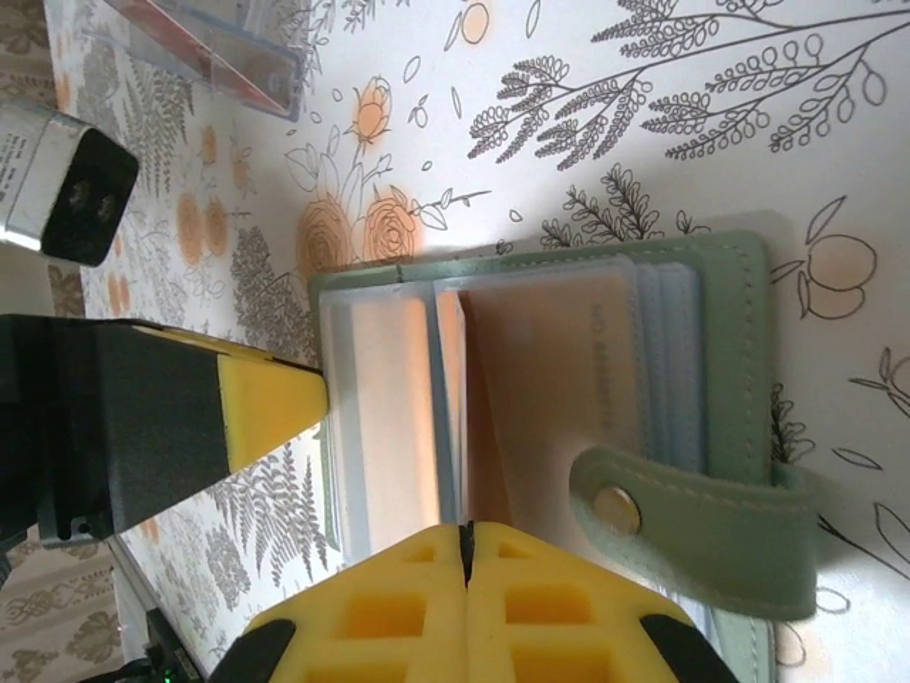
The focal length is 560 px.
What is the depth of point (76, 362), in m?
0.157
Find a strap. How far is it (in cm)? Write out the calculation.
Position in the image: (731, 544)
Opposite edges: (580, 524), (814, 545)
Size in the image = sqrt((814 - 580)**2 + (545 - 524)**2) = 235 px
Real size ~ 3.7 cm
Depth = focal length * real size / size in the image = 560 * 3.7 / 235 = 8.8 cm
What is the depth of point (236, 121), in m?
0.243
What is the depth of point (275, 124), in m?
0.217
